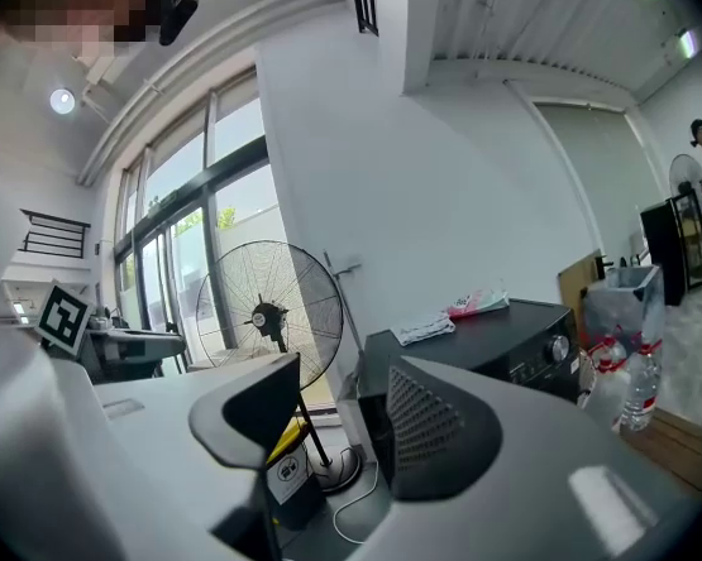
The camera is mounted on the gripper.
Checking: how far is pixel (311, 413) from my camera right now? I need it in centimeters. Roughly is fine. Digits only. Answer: 147
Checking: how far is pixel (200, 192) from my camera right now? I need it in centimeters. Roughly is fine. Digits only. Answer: 161
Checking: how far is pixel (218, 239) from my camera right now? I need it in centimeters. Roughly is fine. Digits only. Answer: 163
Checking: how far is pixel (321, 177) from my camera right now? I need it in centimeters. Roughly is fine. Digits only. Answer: 115
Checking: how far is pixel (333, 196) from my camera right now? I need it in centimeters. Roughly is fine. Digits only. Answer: 115
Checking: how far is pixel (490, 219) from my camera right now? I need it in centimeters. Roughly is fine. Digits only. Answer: 101
